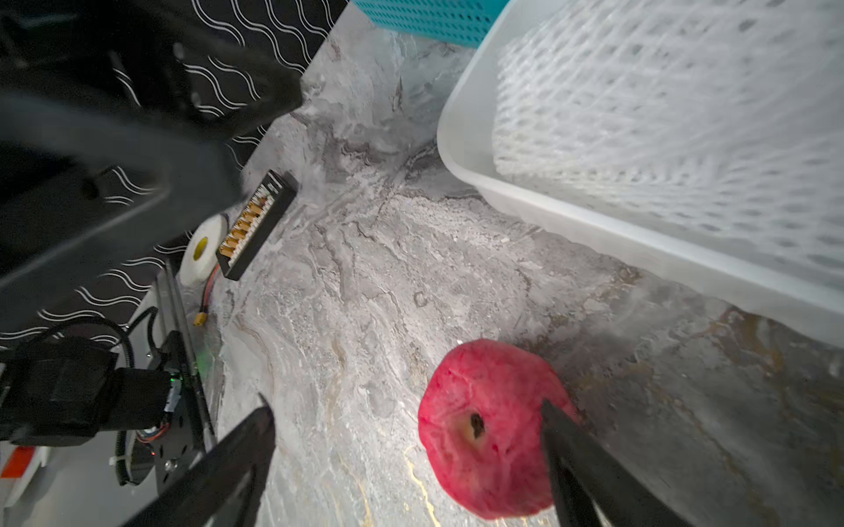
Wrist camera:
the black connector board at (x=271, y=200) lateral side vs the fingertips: Left.
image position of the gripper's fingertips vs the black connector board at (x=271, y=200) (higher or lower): Lower.
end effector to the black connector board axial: 12.5 in.
